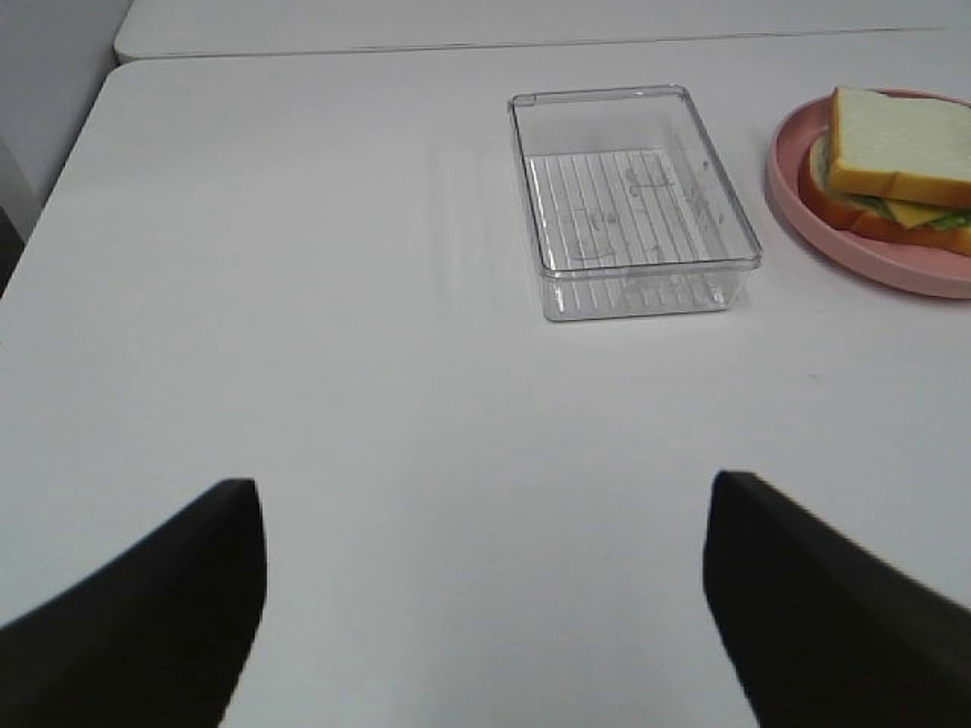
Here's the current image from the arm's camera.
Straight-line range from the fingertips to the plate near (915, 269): 44.8 centimetres.
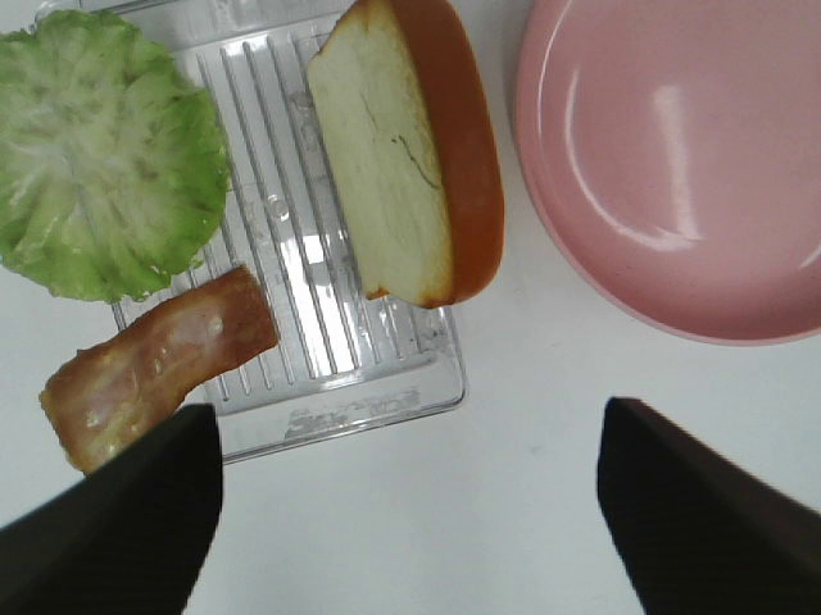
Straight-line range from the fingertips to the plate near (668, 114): 24.1 centimetres.
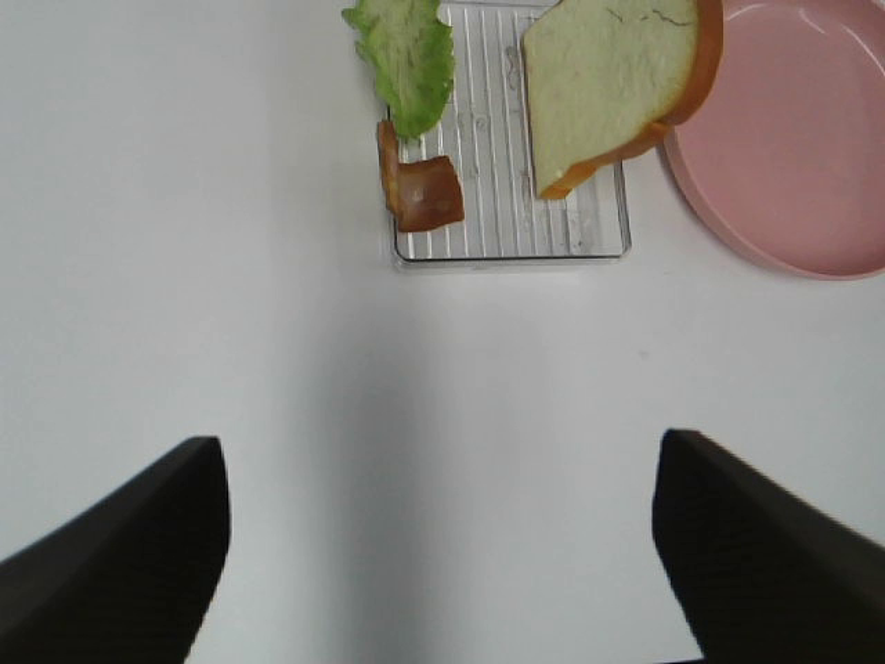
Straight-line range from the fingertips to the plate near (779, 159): 43.1 centimetres.
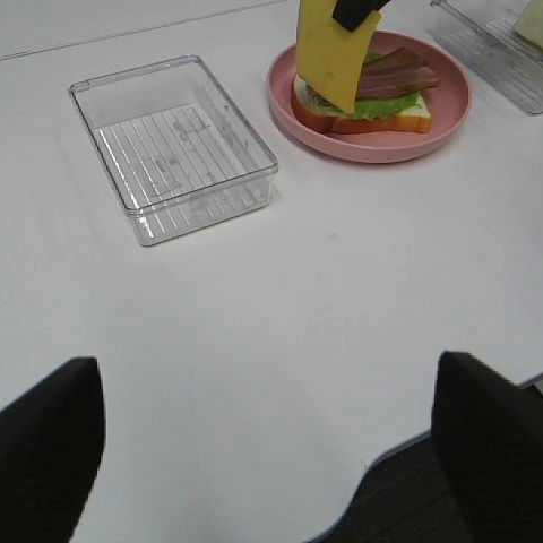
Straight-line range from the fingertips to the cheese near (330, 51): 43.6 centimetres.
